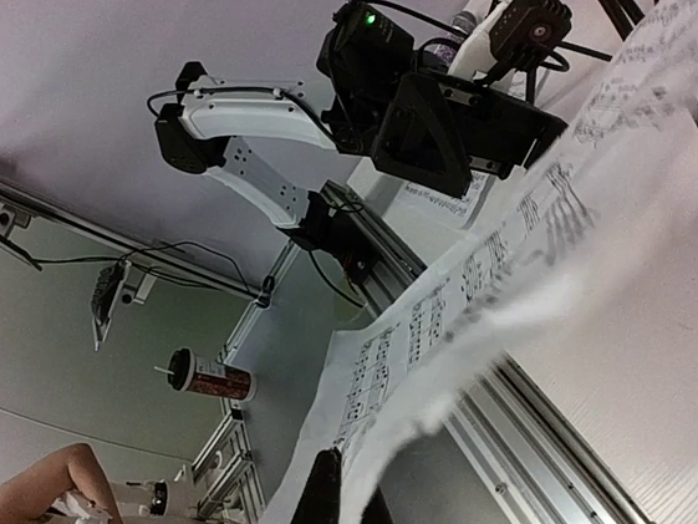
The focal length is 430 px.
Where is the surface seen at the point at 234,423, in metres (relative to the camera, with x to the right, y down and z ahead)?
(-0.254, 0.363, 0.889)

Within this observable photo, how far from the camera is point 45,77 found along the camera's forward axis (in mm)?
605

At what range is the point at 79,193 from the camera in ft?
2.436

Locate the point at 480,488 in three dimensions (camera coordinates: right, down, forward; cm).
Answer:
(14.7, 25.4, 41.8)

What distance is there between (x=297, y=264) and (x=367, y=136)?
1.951ft

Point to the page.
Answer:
(502, 260)

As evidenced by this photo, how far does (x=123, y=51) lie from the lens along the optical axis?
64.4cm

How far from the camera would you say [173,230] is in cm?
86.1

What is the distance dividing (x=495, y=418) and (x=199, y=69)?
52.5 cm

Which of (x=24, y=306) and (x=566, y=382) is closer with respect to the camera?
(x=566, y=382)

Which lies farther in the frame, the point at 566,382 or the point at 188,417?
the point at 188,417

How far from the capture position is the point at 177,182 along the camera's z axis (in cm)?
81.1

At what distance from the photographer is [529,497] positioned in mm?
370

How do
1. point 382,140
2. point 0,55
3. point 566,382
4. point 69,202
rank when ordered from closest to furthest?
point 382,140
point 566,382
point 0,55
point 69,202

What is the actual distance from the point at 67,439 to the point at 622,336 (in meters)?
1.942

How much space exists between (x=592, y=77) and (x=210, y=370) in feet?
2.797

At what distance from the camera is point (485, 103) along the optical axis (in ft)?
0.852

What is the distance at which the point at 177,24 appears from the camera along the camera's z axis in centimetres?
65.6
